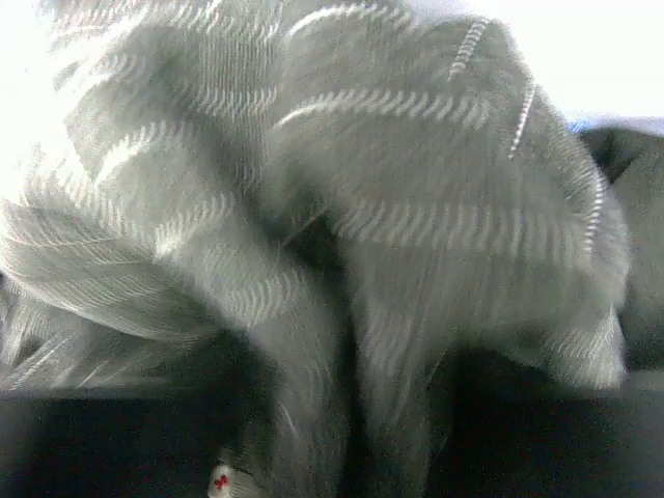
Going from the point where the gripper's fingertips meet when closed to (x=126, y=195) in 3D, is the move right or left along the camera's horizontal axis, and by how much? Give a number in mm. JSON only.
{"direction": "left", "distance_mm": 39}

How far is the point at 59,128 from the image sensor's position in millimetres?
81

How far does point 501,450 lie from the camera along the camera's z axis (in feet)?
0.236

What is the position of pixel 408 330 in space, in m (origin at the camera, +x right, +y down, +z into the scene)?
(0.013, 0.014, 0.073)

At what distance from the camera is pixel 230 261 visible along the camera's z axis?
76mm

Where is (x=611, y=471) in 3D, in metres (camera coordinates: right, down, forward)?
(0.033, 0.027, 0.049)

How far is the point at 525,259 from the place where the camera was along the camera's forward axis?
7.4cm

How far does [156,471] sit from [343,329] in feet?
0.137

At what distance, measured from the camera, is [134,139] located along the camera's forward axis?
0.255 ft

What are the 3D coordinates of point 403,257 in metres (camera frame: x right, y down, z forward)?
(0.012, 0.001, 0.072)

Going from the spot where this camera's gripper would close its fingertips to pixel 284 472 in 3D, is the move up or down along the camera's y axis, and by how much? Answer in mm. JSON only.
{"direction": "down", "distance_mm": 21}

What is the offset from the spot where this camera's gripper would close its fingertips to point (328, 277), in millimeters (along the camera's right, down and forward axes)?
(0, -15, -71)

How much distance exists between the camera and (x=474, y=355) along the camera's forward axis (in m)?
0.079

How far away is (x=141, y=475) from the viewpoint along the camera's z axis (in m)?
0.067

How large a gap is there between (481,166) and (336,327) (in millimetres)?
40

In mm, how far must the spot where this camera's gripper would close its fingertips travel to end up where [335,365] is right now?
74

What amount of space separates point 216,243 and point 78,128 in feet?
0.123

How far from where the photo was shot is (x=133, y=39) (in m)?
0.079

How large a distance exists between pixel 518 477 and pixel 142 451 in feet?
0.205

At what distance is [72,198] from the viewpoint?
82mm

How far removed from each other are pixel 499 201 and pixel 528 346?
29 millimetres

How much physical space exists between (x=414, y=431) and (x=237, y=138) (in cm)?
6.6
